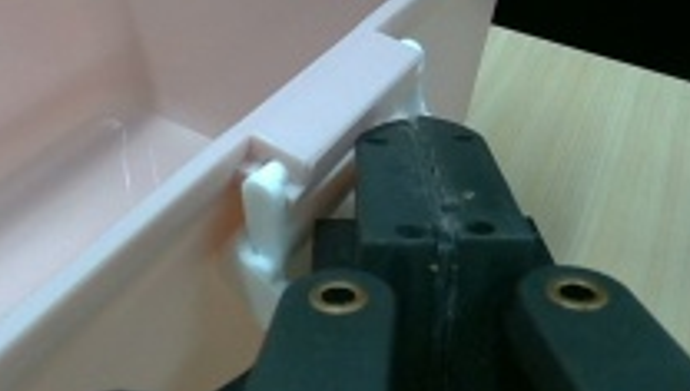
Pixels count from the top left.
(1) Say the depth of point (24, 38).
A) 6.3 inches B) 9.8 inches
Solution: B
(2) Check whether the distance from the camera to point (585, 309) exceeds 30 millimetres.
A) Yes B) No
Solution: A
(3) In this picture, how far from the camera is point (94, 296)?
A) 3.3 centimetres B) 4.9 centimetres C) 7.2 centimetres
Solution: C
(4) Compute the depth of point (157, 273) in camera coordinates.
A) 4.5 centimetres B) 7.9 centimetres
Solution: B
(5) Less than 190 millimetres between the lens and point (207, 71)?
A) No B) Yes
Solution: A
